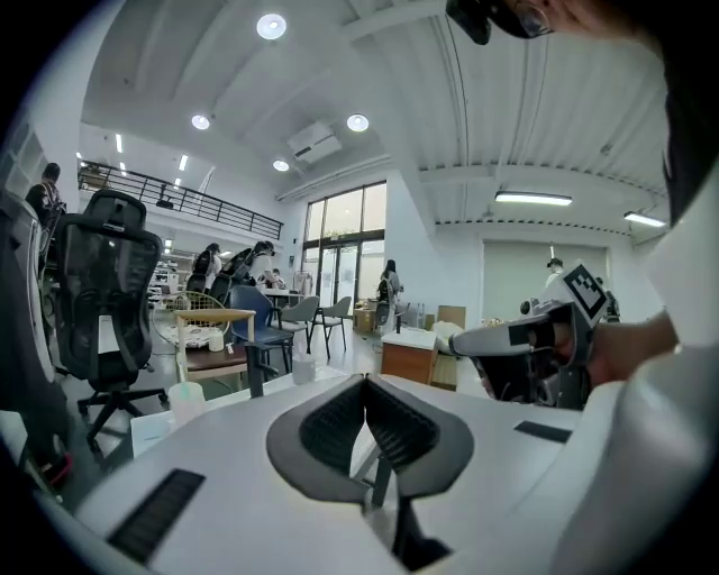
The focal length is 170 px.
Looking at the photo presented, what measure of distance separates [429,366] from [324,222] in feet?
19.16

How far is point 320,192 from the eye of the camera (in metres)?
5.66

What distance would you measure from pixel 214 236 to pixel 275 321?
195.03 inches

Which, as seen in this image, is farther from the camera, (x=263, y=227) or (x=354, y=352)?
(x=263, y=227)

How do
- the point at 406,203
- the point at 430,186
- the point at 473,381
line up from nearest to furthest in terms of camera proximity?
the point at 473,381 → the point at 430,186 → the point at 406,203

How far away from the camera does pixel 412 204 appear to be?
4.05 metres

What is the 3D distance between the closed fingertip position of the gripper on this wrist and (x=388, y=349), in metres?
1.29

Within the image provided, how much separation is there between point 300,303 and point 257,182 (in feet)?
20.23

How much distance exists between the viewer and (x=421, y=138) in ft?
4.83

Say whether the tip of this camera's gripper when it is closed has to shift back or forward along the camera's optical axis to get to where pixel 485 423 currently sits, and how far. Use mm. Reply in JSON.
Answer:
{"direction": "back", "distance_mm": 65}

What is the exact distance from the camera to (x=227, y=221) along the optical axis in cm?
450.3

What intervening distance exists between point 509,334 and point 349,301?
7.097 ft

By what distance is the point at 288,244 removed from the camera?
6.17 meters

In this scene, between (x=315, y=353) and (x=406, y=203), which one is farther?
(x=406, y=203)

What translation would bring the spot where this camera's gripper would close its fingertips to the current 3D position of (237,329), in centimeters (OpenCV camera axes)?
(-104.2, 27.5, 110.2)

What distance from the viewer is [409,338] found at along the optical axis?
55.25 inches

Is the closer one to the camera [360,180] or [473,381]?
[473,381]

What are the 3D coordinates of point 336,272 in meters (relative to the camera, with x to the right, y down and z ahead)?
(-0.824, -0.579, 5.434)

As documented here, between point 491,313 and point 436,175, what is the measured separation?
306.2 cm

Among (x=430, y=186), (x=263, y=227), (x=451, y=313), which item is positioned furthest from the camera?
(x=263, y=227)

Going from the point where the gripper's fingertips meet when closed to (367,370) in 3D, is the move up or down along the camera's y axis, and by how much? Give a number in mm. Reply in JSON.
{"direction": "down", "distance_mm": 823}

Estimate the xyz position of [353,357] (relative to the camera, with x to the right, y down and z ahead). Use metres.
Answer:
(-0.112, 0.878, 2.114)

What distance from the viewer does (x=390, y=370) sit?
4.241 feet

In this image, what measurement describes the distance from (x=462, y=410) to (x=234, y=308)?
1.58m

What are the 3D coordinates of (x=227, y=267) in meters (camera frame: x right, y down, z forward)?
(-1.567, -0.262, 1.673)

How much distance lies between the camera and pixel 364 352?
2381mm

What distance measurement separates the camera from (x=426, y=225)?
3.26 m
